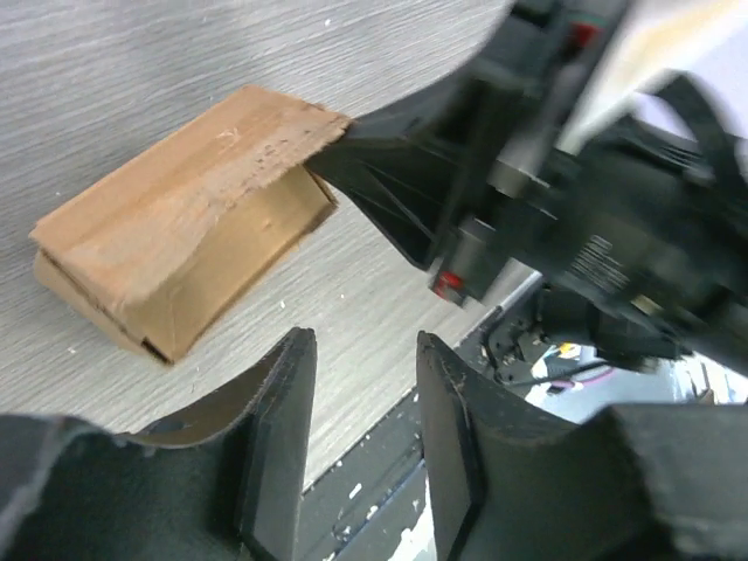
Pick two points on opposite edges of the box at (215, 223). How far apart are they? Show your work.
Actual size ≈ 6.7 cm
Edge pixels: (146, 150), (264, 274)
Size in pixels = √((264 - 146)² + (274 - 150)²) = 171 px
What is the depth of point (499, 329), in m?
0.452
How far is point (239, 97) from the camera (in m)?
0.195
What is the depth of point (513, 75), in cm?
11.2
